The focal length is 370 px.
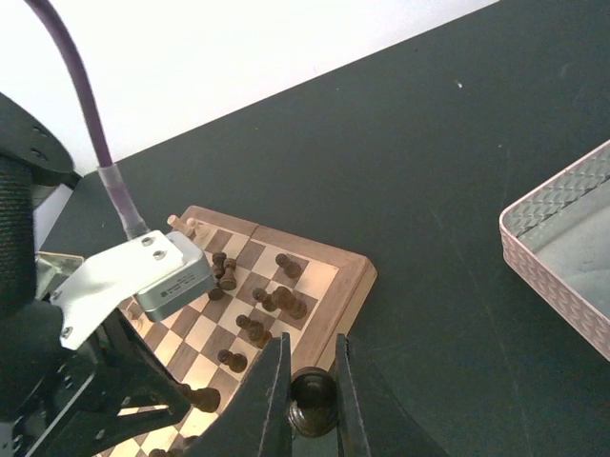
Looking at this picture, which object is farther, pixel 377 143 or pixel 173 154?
pixel 173 154

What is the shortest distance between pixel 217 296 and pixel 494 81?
1.230 feet

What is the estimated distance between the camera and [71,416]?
0.530 feet

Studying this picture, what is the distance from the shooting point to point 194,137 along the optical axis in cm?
67.7

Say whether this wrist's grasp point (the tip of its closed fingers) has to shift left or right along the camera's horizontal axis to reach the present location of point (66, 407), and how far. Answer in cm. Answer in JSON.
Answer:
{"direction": "left", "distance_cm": 10.4}

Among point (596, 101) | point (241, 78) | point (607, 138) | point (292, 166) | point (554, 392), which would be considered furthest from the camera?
point (241, 78)

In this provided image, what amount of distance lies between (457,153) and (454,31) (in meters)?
0.23

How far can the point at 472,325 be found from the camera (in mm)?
275

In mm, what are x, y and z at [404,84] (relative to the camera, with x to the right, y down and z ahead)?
(132, -186, 474)

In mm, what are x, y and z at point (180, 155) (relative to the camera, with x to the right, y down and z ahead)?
(-215, -132, 664)

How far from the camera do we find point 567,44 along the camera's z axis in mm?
384

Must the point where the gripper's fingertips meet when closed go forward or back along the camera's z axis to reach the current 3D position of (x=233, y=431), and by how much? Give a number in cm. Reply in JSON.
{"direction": "back", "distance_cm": 4.2}

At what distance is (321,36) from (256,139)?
0.621 ft

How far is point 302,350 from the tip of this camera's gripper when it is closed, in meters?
0.22

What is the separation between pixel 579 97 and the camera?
34.0 cm

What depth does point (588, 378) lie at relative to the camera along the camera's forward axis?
0.23 m

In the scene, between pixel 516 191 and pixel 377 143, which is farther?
pixel 377 143

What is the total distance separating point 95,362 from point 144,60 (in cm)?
60.7

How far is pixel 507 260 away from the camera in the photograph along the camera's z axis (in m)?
0.28

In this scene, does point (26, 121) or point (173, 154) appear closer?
point (26, 121)

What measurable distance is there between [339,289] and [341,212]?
10.8cm

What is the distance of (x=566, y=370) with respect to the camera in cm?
23.4

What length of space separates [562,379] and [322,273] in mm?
187

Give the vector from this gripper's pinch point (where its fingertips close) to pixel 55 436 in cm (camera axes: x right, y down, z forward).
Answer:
(-10.9, 5.7, 6.4)

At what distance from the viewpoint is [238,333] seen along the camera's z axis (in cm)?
34.4

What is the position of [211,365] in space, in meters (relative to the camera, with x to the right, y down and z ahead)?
(-0.082, 0.123, 0.338)

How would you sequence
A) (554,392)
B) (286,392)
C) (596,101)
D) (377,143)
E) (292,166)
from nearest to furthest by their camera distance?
(286,392)
(554,392)
(596,101)
(377,143)
(292,166)
